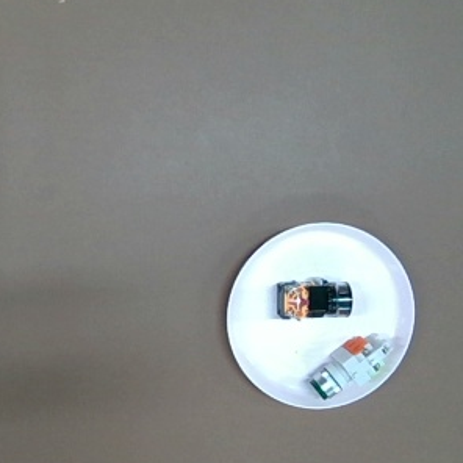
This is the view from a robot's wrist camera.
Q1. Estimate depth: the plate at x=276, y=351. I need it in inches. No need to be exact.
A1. 24 inches

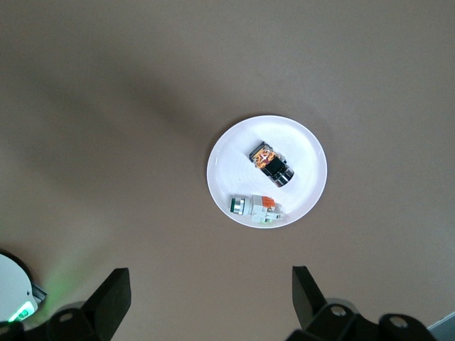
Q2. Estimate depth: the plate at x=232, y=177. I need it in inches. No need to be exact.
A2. 17 inches

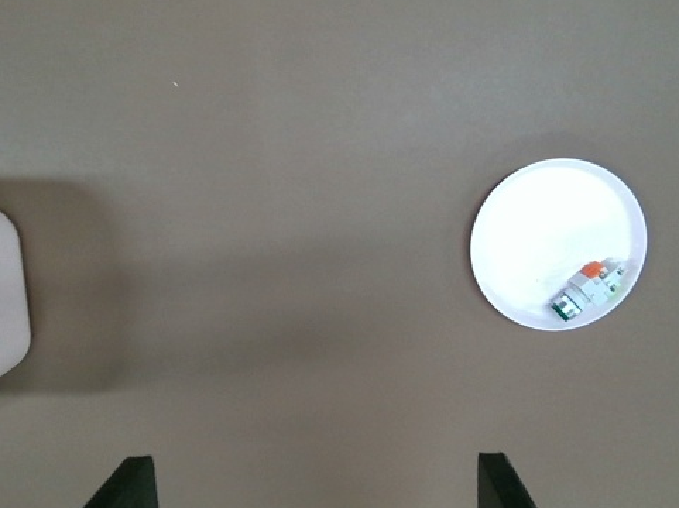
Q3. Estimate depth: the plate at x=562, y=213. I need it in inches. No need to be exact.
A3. 23 inches

